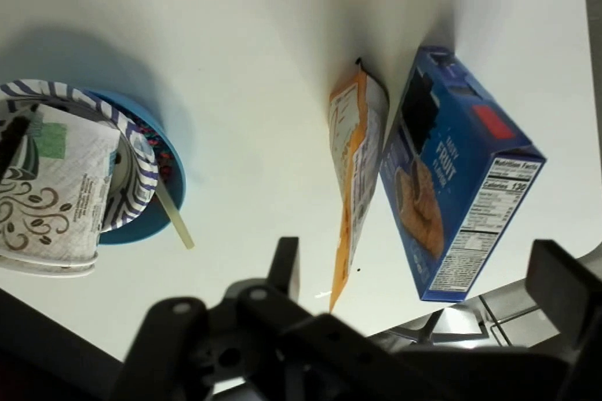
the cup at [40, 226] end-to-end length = 11.6 centimetres.
